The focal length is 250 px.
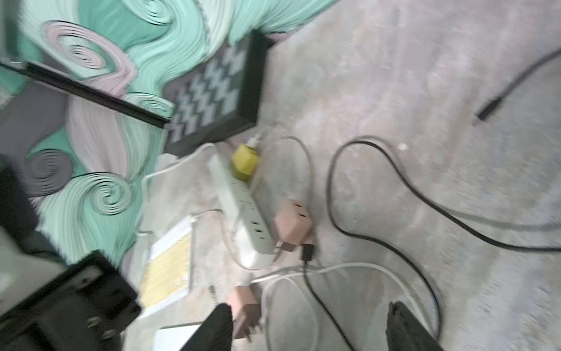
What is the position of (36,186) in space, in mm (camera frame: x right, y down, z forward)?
(-619, 25, 713)

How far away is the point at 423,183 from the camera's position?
22.0 centimetres

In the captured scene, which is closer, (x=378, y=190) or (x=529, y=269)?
(x=529, y=269)

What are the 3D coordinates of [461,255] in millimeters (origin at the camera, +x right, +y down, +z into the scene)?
(144, 59, 187)

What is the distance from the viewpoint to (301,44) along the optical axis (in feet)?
1.35

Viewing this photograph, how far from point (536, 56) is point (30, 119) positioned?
39.30 inches

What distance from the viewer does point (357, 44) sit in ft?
1.05

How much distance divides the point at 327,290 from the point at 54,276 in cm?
23.7

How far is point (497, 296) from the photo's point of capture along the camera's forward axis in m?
0.17

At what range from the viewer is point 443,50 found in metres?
0.23

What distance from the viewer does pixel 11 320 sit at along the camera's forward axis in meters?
0.19

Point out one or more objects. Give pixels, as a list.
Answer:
- black cable (418, 195)

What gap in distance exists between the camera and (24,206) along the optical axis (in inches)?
9.64

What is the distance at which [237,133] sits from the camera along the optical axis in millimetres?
502

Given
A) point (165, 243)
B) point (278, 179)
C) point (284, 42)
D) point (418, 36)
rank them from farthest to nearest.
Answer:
point (165, 243), point (284, 42), point (278, 179), point (418, 36)

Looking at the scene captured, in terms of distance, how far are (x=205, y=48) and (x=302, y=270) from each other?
50.1cm

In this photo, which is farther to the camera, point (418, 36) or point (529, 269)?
point (418, 36)

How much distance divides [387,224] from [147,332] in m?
0.58
